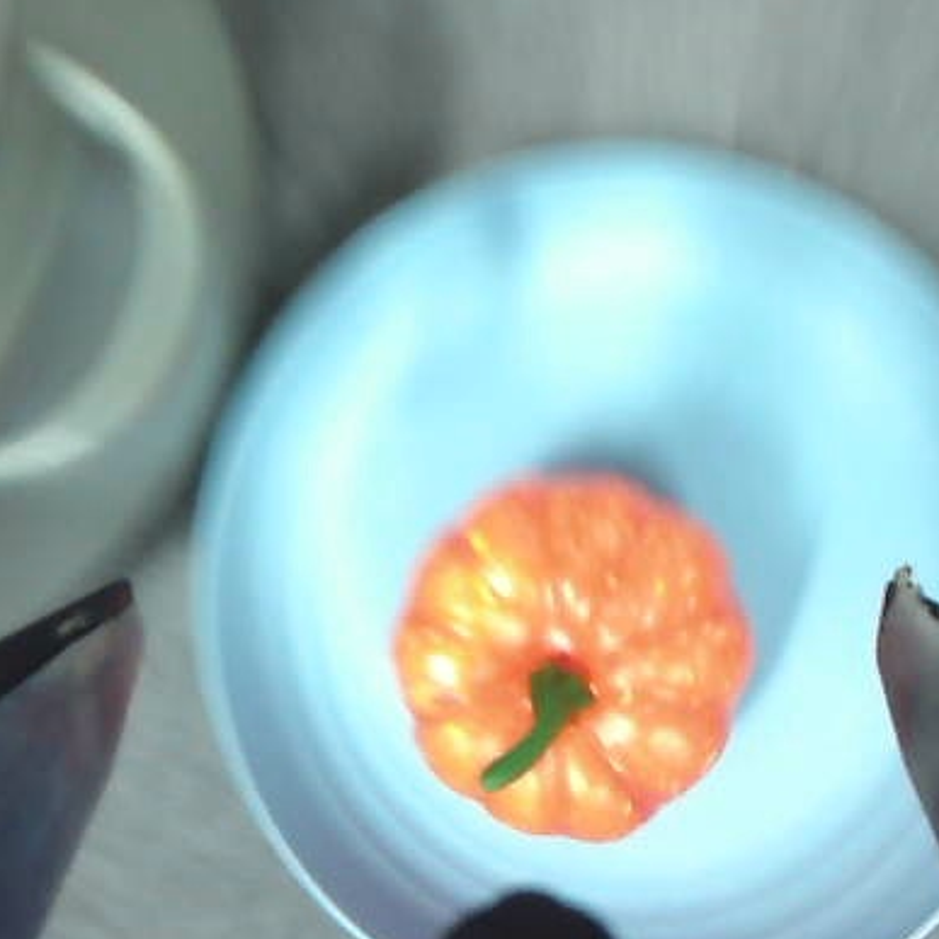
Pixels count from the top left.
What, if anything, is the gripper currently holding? The gripper is not holding anything.
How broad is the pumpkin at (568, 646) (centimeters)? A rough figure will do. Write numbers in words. seven centimetres
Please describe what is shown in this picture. The picture shows a small orange pumpkin with a green stem in a round light blue dish, with gripper fingers at the edges and part of a pale, rounded object at the left.
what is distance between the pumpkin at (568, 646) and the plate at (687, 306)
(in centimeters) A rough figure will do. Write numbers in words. ten centimetres
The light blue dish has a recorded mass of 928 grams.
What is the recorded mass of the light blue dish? 928 grams
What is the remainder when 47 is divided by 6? The remainder is 5.
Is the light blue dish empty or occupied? Occupied
